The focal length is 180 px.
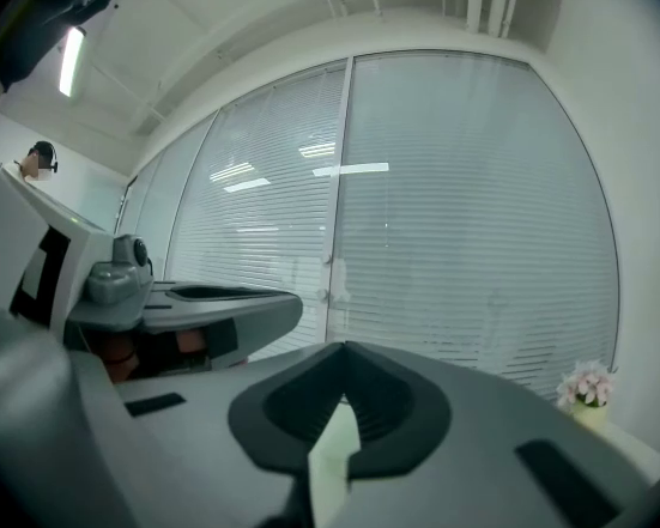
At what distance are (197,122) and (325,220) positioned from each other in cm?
179.8

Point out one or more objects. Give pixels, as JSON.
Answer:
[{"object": "long lamp", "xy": [73, 58]}, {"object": "window blinds", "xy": [465, 226]}]

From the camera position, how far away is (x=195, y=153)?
102.5 cm

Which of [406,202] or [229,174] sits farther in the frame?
[229,174]

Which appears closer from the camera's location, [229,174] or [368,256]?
[368,256]

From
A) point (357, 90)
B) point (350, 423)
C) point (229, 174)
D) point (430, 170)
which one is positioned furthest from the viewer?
point (229, 174)

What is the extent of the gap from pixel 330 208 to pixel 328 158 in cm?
21.3

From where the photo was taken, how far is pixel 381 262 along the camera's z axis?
1.607 feet

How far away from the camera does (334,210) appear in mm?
559

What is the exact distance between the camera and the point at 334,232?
54.9cm

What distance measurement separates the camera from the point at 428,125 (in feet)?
1.59

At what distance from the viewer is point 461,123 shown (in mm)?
437

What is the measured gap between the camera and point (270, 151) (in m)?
0.73

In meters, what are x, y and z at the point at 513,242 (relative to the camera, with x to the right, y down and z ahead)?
(0.501, -0.054, 0.354)

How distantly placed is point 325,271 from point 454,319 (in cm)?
38.2

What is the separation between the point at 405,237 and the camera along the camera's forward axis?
0.47m

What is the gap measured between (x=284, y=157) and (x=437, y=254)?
69.3 centimetres

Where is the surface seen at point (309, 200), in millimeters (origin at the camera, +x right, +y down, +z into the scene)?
(-73, -220, 605)
